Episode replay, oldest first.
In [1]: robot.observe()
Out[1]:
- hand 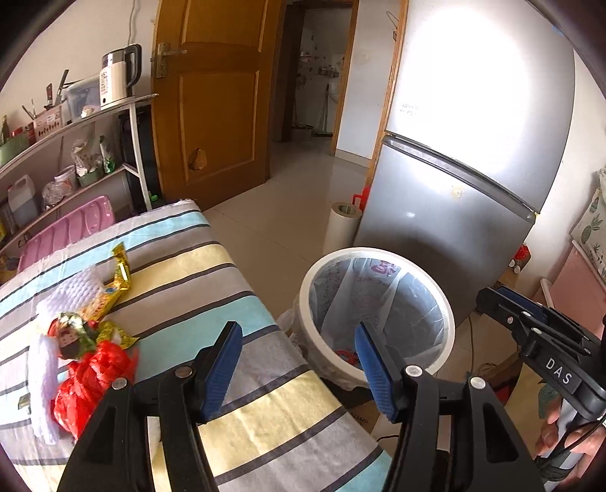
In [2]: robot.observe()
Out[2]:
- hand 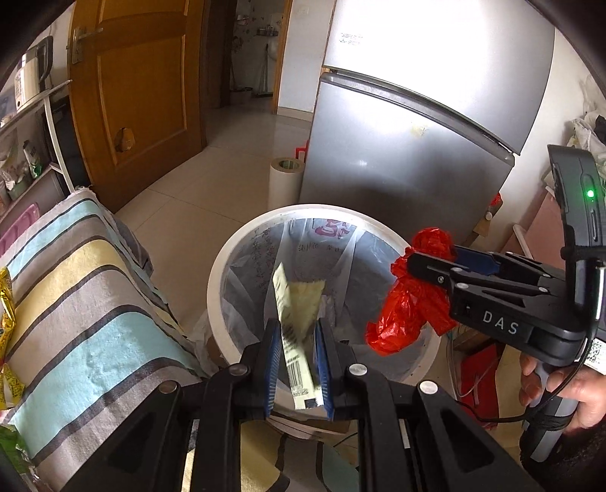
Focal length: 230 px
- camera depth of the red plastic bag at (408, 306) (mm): 163
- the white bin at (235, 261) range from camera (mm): 237
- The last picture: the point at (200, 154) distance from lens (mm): 1276
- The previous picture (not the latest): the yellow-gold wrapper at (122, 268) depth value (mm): 213
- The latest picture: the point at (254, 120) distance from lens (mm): 1826
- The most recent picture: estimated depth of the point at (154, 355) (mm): 118
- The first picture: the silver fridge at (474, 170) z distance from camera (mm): 413
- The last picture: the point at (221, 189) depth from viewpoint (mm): 1062
